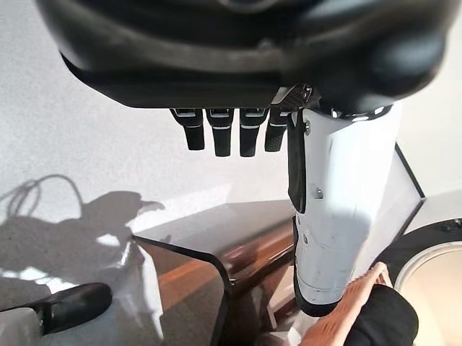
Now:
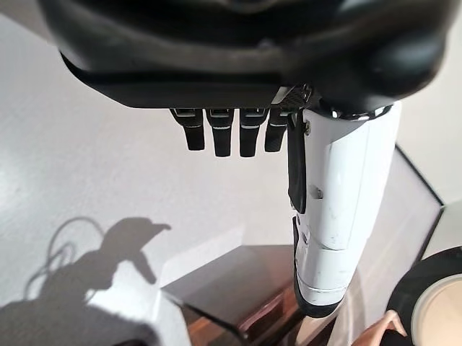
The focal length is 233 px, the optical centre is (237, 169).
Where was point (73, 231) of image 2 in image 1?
[37, 158]
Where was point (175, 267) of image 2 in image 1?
[151, 215]
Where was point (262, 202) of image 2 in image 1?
[251, 163]
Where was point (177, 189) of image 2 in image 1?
[162, 135]
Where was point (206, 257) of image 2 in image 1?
[186, 210]
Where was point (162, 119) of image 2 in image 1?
hidden
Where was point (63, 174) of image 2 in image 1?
[30, 93]
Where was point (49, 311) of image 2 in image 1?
[0, 241]
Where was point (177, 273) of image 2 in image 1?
[153, 221]
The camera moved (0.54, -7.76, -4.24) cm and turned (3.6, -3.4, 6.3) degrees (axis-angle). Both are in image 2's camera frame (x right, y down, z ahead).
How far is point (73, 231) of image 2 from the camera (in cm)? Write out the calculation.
Match in image 1: (37, 158)
Lens distortion: small
Corrected for the turn = (37, 158) rotated by (-3.6, 3.4, -6.3) degrees = (60, 193)
Shift in y = 193 - 231 = -38 px
Pixels from centre = 193 - 169 = 24 px
Depth = (focal length * move down - pixels from centre * move ahead) / shift = (233 * (-7.76) - 24 * (-4.24)) / (-38) = (-1808.08 - (-101.76)) / (-38) = -1706.32 / (-38) = 44.9 cm
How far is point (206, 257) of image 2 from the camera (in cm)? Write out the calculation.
Match in image 1: (186, 210)
Lens distortion: small
Corrected for the turn = (186, 210) rotated by (-3.6, 3.4, -6.3) degrees = (205, 229)
Shift in y = 229 - 257 = -28 px
Pixels from centre = 229 - 169 = 60 px
Depth = (focal length * move down - pixels from centre * move ahead) / shift = (233 * (-7.76) - 60 * (-4.24)) / (-28) = (-1808.08 - (-254.4)) / (-28) = -1553.68 / (-28) = 55.5 cm
